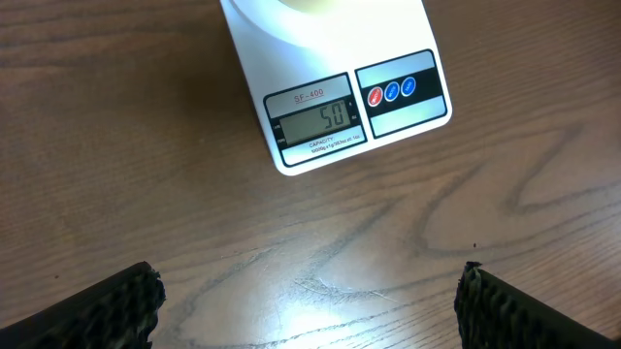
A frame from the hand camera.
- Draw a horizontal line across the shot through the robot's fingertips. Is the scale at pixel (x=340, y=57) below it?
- no
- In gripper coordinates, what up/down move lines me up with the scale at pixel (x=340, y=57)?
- up 4.7 cm
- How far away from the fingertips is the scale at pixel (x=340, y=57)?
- about 18.8 cm
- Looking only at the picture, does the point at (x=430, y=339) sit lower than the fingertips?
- yes
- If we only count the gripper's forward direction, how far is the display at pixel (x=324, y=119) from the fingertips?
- about 16.2 cm
